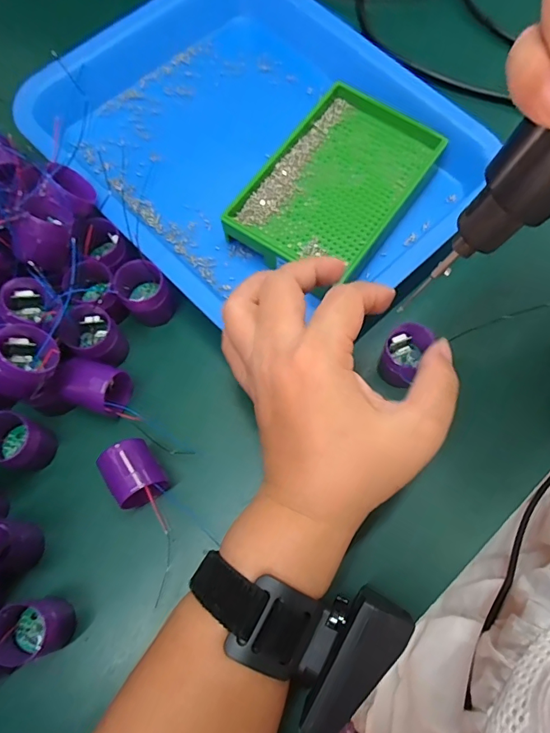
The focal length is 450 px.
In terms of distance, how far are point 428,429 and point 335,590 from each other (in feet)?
0.331

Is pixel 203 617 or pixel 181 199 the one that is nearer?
pixel 203 617

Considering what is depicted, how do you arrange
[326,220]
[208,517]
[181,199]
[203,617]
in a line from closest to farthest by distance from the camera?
[203,617], [208,517], [326,220], [181,199]

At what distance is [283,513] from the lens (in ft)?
0.626

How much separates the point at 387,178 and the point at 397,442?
0.694 ft

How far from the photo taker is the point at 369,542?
0.232 meters

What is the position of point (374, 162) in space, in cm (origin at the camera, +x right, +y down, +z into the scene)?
(7.2, -13.3, 33.0)

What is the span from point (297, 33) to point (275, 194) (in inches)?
5.84

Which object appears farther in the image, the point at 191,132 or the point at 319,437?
the point at 191,132

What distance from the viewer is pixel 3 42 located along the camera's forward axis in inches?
17.70

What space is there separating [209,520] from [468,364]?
197mm

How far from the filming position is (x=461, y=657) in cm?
27.0

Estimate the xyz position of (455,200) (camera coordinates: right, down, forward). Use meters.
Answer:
(0.129, -0.111, 0.329)

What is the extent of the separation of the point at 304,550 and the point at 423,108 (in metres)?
0.312

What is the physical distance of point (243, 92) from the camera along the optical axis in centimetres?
38.6

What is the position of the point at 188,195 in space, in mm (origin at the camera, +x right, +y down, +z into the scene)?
(-57, -113, 346)

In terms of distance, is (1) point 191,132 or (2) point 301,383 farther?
(1) point 191,132

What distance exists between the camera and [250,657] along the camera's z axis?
163 mm

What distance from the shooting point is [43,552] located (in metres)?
0.255

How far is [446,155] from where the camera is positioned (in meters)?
0.334

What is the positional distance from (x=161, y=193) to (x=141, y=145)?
0.045 meters

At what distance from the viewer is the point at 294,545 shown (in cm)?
18.4

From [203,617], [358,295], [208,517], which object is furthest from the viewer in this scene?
[208,517]
